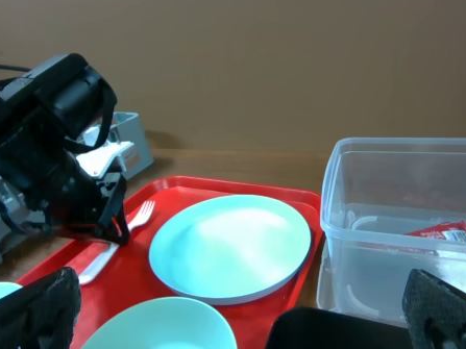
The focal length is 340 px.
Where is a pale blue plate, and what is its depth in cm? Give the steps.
Position in the image: (229, 248)
Opposite edges: (150, 261), (309, 238)
Span in the image = √((309 - 150)² + (261 - 238)²) = 161 px
True span ≈ 17.9 cm
Distance from the camera = focal length × true span / span in the image = 340 × 17.9 / 161 = 37.8 cm
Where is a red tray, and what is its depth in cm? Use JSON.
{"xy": [125, 285], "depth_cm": 36.4}
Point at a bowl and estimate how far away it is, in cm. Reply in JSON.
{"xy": [172, 322], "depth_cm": 27.7}
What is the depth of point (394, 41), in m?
0.50
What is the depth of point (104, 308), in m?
0.34
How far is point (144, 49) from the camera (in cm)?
65.1
